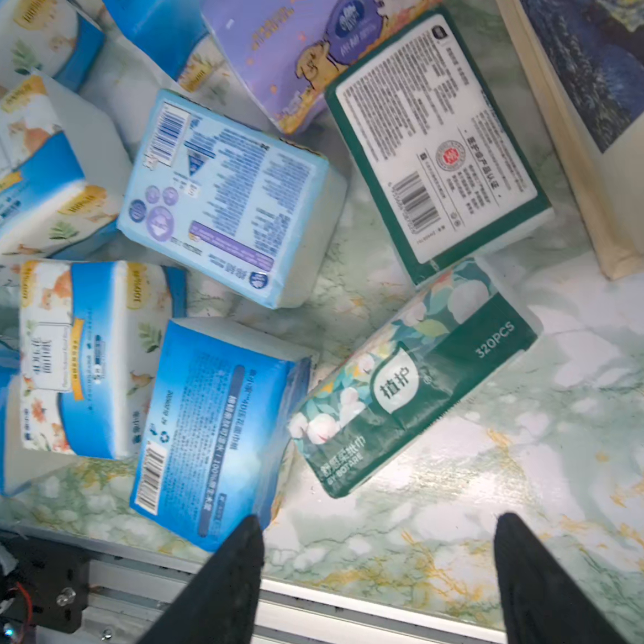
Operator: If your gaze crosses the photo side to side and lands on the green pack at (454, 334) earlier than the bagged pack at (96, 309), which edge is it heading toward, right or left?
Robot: left
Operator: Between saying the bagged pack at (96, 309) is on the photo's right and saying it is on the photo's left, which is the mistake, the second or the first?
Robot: the first
